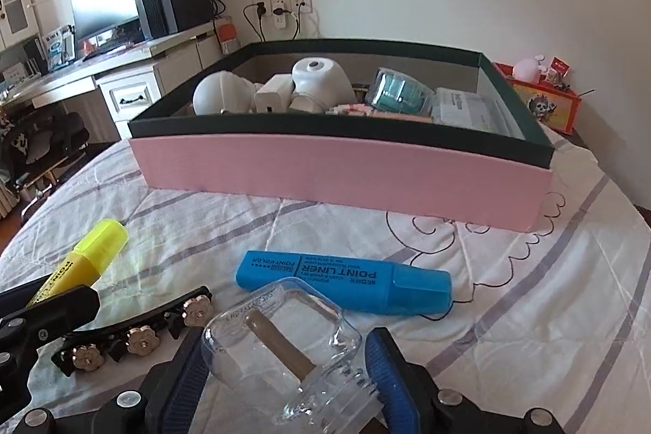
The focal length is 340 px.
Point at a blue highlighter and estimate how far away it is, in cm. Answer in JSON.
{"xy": [344, 282], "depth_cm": 14.8}
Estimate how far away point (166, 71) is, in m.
0.96
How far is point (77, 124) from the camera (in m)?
1.49
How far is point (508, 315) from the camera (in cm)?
13.3
